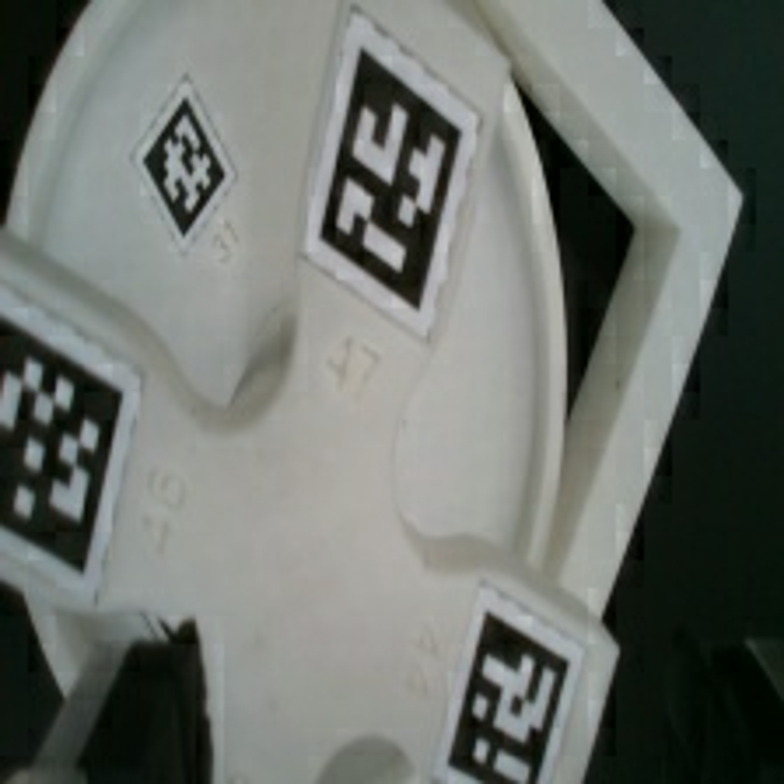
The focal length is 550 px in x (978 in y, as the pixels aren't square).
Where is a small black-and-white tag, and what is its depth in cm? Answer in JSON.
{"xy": [519, 677], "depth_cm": 11.3}
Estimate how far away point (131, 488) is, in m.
0.095
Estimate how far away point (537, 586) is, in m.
0.115
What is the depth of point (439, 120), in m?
0.098
